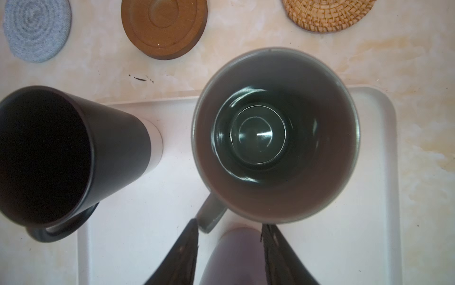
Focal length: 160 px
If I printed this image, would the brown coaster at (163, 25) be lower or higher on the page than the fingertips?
higher
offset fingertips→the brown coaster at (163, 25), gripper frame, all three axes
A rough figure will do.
0.08 meters left, 0.11 meters up, 0.18 meters forward
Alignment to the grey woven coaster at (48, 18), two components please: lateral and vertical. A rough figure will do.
0.25 meters left, 0.12 meters up
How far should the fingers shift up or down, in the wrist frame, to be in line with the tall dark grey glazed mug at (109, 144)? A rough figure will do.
0.03 meters up
